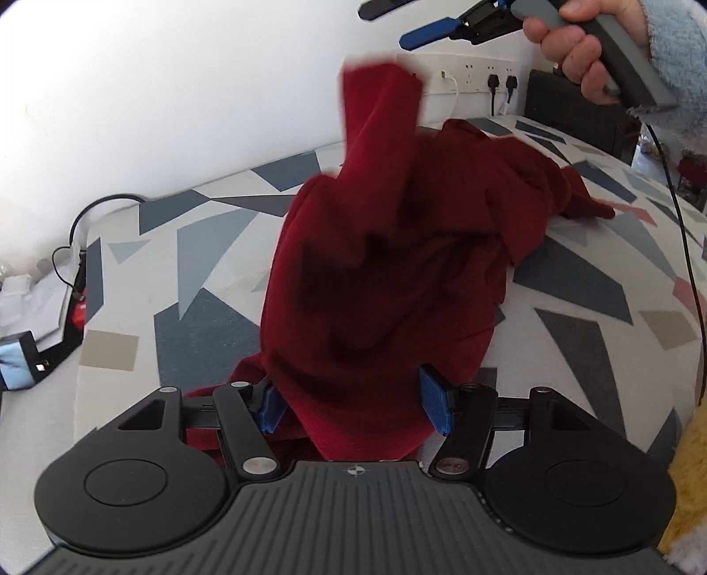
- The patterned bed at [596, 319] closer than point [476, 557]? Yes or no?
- no
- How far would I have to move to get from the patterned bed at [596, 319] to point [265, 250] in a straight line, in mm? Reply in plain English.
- Point [265, 250] lies at a distance from the patterned bed at [596, 319] of about 303mm.
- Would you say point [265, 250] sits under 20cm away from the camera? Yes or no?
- no
